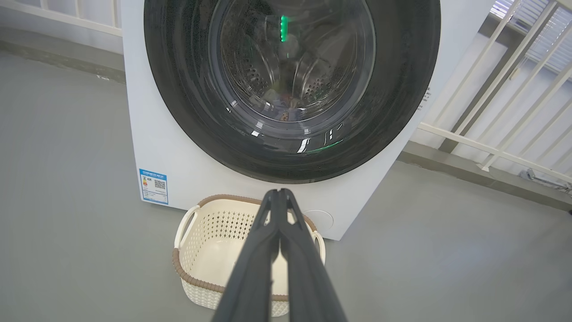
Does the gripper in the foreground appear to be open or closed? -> Closed
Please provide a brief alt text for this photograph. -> Robot gripper facing a washing machine and laundry basket
Report the depth value at the white railing near (505,112). In meters, please. -> 1.127 metres
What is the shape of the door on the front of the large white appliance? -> Round
camera to the spot at pixel (408,185) distance pls
In meters, please. -> 1.078 metres
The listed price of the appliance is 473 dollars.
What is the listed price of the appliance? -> The listed price of the appliance is 473 dollars.
